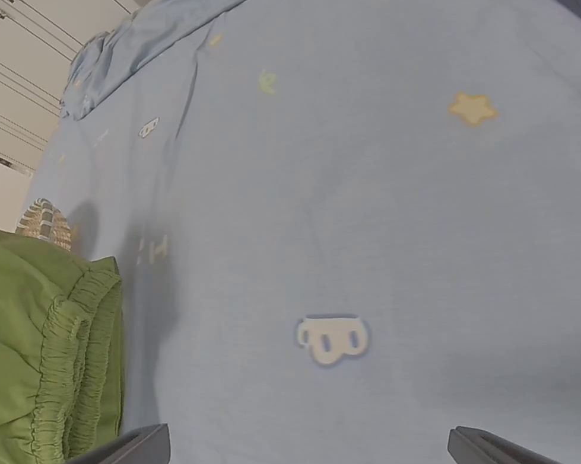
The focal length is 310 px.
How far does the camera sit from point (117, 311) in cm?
27.8

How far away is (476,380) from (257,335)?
15.1 cm

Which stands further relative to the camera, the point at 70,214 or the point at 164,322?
the point at 70,214

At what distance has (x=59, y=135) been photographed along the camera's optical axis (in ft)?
3.12

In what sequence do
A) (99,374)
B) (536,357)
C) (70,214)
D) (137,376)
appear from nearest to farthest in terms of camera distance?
(536,357)
(99,374)
(137,376)
(70,214)

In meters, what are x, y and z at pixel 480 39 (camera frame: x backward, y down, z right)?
(-0.229, -0.180, 0.166)

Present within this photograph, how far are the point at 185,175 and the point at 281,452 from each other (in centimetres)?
30.2

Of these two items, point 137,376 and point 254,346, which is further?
point 137,376

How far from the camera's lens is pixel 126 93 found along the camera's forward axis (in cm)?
64.1

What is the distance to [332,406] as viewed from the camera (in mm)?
170

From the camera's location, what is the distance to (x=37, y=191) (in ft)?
2.69

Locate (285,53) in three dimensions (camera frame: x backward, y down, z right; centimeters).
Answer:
(-35.9, -22.1, -0.8)

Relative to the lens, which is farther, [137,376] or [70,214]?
[70,214]

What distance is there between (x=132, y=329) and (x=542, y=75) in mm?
447

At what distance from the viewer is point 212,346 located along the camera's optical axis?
9.28 inches

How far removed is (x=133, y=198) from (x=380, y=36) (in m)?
0.36

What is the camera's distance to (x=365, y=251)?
20.4cm

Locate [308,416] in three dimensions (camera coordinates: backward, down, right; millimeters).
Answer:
(-174, 118, 11)

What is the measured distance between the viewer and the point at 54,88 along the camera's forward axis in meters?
1.27

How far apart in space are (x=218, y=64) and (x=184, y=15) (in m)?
0.30

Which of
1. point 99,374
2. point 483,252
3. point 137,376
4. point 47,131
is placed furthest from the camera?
point 47,131

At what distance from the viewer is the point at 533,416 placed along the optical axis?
0.11m

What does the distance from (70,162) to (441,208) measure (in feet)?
2.76
